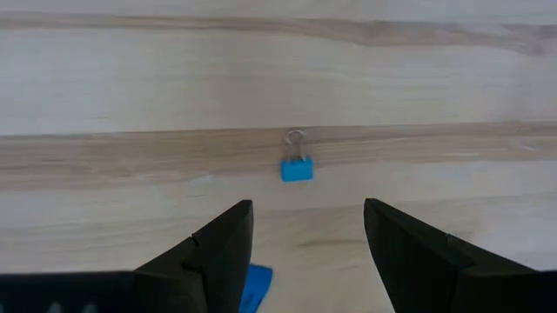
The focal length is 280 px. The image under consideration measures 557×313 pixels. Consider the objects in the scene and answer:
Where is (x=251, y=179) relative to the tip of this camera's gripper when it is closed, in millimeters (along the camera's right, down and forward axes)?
(-25, -9, 34)

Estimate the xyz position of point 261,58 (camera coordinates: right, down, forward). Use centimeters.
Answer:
(-0.8, -4.4, 12.2)

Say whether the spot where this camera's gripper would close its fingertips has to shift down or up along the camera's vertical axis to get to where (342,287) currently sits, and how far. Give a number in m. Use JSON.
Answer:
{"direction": "down", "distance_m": 0.065}

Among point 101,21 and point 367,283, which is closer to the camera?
point 101,21

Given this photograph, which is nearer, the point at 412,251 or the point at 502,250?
the point at 412,251

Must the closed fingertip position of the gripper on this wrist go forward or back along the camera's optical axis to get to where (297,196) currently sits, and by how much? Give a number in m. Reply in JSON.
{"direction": "forward", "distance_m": 0.042}

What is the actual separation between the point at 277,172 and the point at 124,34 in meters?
0.09

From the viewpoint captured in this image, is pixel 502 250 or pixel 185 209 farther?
pixel 502 250

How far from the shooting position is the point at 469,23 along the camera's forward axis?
12.8 cm

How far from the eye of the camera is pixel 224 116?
0.13 meters

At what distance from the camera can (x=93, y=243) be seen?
146 millimetres

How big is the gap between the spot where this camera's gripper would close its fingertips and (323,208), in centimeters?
5.0

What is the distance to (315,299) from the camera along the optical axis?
18.4cm

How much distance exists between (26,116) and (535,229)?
0.962 feet

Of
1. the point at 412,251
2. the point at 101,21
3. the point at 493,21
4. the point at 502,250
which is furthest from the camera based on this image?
the point at 502,250

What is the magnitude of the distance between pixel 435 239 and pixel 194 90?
106 millimetres

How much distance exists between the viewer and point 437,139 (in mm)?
149

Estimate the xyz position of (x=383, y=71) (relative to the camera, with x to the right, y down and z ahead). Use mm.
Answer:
(48, -41, 131)

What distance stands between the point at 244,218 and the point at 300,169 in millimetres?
58

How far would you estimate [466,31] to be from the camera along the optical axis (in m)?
0.13

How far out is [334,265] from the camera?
0.17 m

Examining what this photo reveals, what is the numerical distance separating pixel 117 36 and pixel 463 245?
13.6cm

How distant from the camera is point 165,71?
118 mm

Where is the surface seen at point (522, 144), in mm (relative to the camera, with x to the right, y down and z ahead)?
(137, -8, 158)

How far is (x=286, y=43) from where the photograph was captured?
12.0 centimetres

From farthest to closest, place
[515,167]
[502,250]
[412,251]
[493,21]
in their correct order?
[502,250]
[515,167]
[493,21]
[412,251]

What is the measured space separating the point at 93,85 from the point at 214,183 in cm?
6.7
